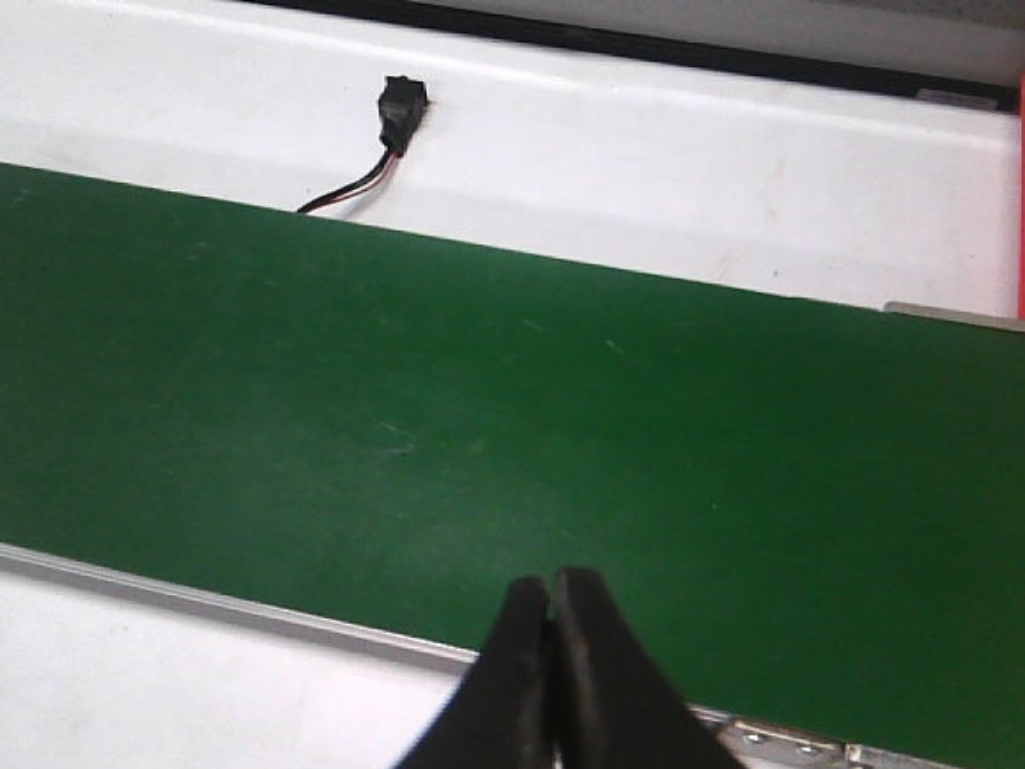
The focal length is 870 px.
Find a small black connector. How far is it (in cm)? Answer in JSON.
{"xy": [404, 101], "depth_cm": 43.9}
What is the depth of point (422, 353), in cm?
31.4
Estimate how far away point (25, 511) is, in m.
0.29
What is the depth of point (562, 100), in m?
0.45
